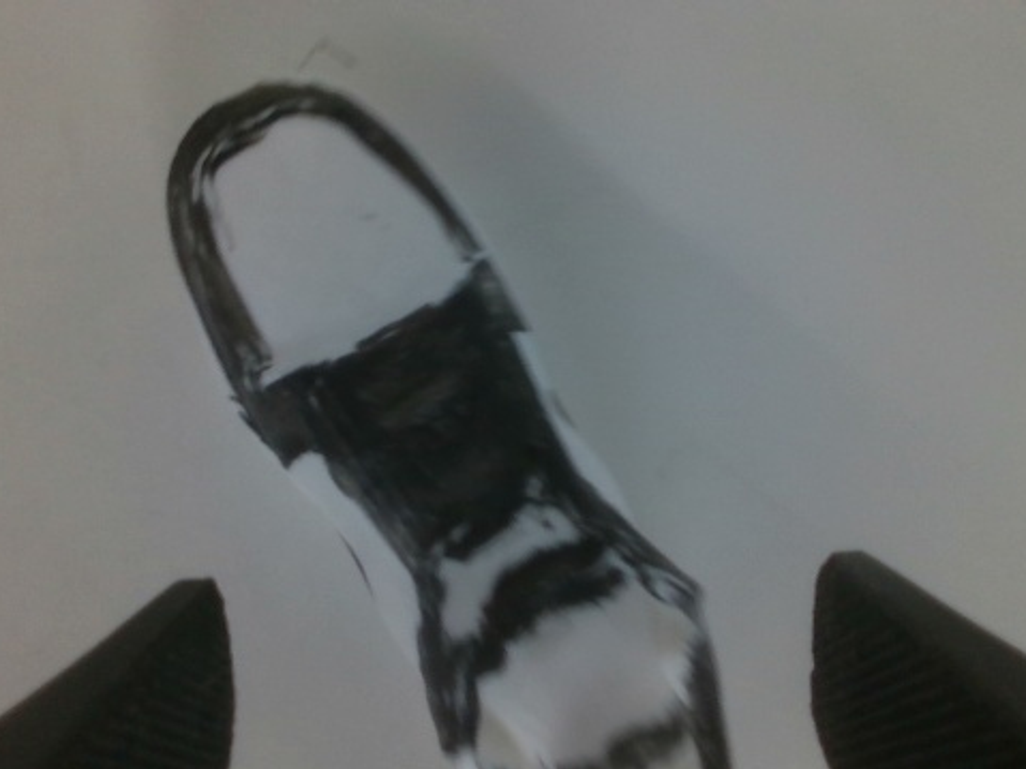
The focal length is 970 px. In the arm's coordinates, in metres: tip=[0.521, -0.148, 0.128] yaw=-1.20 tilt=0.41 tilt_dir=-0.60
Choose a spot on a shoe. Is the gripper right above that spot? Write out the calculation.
Shoe: at (542, 617)
Where the gripper would land: (441, 543)
Error right in the image ≈ 0.013 m
Error up in the image ≈ -0.011 m
Image right, in the arm's axes = (cos(yaw), sin(yaw)) = (cos(-1.20), sin(-1.20)) = (0.362, -0.932)
Image up, in the arm's axes = (-sin(yaw), cos(yaw)) = (0.932, 0.362)
Move = error right · image right + error up · image up = 0.013 · (0.362, -0.932) + (-0.011) · (0.932, 0.362) = (-0.006, -0.016) m
Target = tip + move = (0.521, -0.148) + (-0.006, -0.016) = (0.515, -0.164) m
Distance to move = √((-0.006)² + (-0.016)²) = 0.017 m
Lined up (within 0.02 m)? 0.017 < 0.02, so yes
